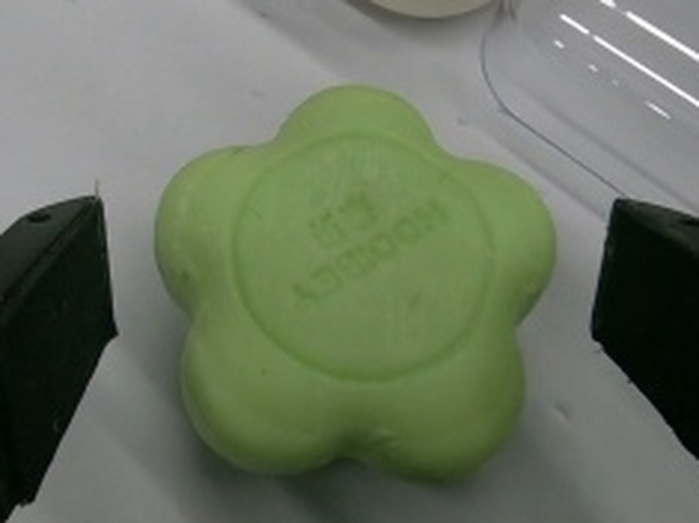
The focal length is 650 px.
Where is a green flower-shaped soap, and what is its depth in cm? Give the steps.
Location: (352, 280)
Opposite edges: (160, 277), (541, 285)
Size in pixels = sqrt((541 - 160)^2 + (285 - 277)^2) = 381 px
Real size ≈ 5.9 cm
Distance = focal length * real size / size in pixels = 650 * 5.9 / 381 = 10.1 cm
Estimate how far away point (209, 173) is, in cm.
10.2
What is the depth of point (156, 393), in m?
0.120
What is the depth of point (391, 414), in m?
0.087
